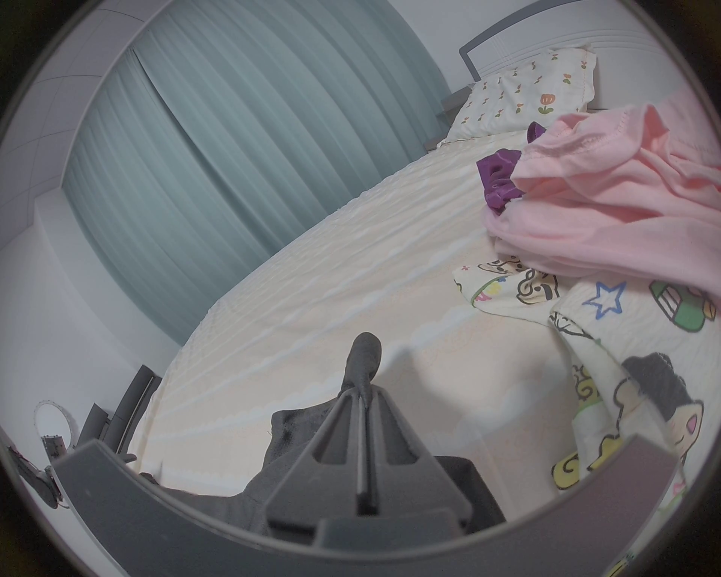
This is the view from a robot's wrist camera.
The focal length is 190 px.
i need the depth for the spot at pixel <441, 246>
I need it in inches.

8.5 in.

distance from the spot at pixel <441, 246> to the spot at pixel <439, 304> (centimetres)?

Approximately 8.9 cm.

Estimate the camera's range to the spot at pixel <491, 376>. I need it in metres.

Roughly 0.096 m.

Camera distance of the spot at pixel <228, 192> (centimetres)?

Approximately 104.0 cm.

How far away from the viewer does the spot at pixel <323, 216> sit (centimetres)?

I'd say 121.8 cm.

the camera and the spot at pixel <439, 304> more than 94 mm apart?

Yes.

